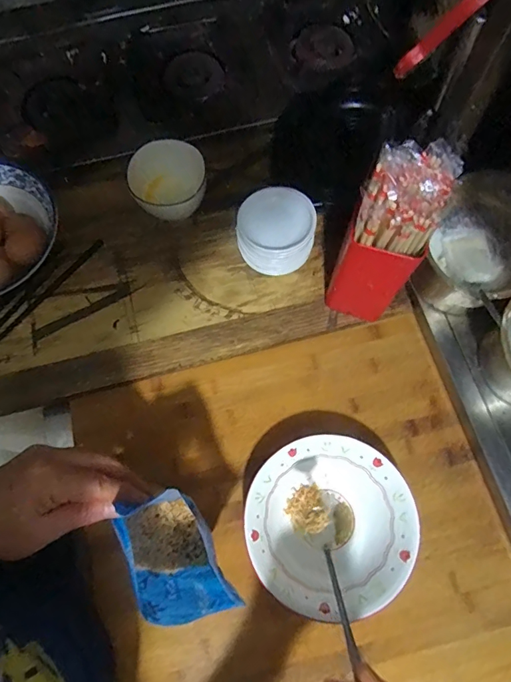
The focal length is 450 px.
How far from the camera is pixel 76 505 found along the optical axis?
0.361m

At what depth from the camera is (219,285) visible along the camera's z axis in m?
0.593

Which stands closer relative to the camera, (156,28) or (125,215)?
(125,215)

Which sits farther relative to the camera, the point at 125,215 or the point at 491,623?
the point at 125,215

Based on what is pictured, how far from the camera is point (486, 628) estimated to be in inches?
19.08

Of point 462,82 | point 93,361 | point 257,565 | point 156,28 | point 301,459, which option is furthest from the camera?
point 156,28

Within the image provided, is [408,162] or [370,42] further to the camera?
[370,42]

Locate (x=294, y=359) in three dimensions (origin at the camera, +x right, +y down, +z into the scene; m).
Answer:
(0.050, 0.024, 0.572)

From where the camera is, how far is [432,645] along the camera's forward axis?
1.579 ft

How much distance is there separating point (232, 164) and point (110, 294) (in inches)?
9.90

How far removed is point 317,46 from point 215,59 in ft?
0.535

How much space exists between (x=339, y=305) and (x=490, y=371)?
191 mm

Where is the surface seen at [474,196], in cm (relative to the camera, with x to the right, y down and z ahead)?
(26.7, -17.6, 54.5)

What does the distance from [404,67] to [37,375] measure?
521mm

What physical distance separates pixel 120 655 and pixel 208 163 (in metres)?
0.607

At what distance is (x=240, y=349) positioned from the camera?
0.568 metres

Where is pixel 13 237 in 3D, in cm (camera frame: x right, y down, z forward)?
(-29.3, -12.5, 54.1)

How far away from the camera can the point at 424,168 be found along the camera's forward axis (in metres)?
0.405

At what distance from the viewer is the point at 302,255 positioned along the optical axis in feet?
1.859

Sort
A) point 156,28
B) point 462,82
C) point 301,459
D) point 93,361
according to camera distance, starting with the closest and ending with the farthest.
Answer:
point 462,82 → point 301,459 → point 93,361 → point 156,28

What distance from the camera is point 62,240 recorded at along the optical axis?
1.981 ft

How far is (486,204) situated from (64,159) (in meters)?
0.564

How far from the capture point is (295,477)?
0.516 m
